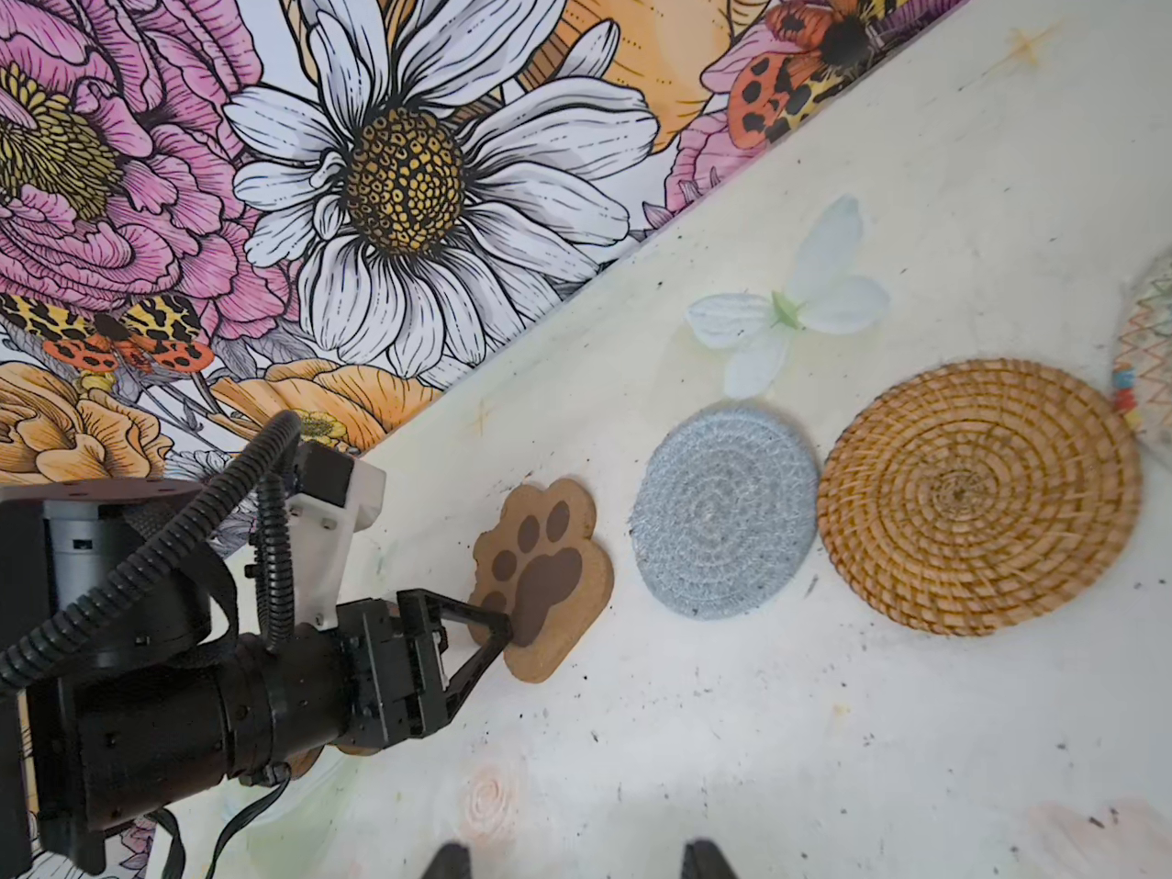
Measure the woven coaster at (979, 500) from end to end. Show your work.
Actual size ≈ 10.3 cm
Endpoints: (934, 370), (1025, 620)
Apparent size = √((1025 − 934)² + (620 − 370)²) = 266 px
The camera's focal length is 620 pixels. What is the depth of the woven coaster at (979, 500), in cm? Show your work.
Depth = focal length × actual size ÷ apparent size = 620 × 10.3 ÷ 266 = 24.0 cm
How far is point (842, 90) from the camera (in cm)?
37.9
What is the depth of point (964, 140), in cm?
29.3
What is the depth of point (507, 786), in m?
0.356
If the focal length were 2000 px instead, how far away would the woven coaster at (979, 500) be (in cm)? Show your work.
Depth = focal length × actual size ÷ apparent size = 2000 × 10.3 ÷ 266 = 77.4 cm
